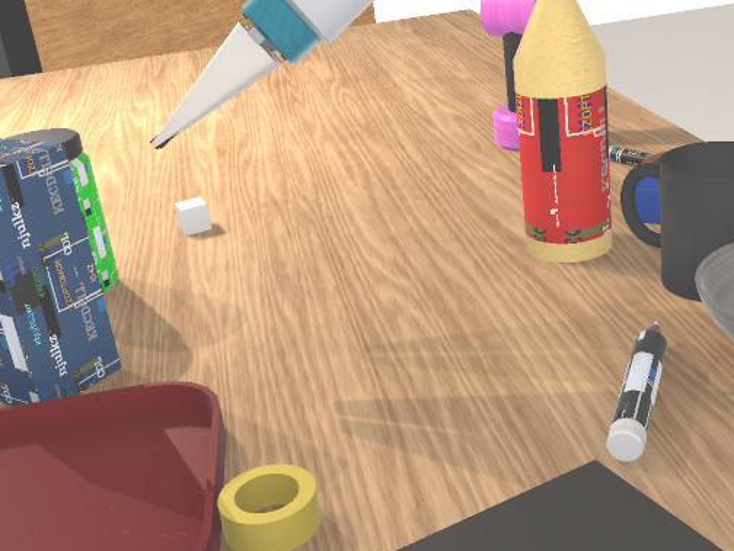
(1) camera to the box located at (x=3, y=267) distance pls
Measure in inches. Round it.
Solution: 24
(2) Guess how far the spot at (x=28, y=376) is from the lens. Measure in inches. Round it.
Solution: 25
(3) What depth would a depth sensor at the camera report for the marker located at (x=637, y=395), in inches? Round it.
Solution: 21
(4) If I'm looking through this camera, how far away is the spot at (x=101, y=171), in inches? Round it.
Solution: 44
(5) Checking: how far is the marker located at (x=637, y=395) from the box located at (x=3, y=267), in inches? Round it.
Solution: 14
(6) I want to know how far the spot at (x=447, y=475) is from the camera. Measure in inches. Round it.
Solution: 21
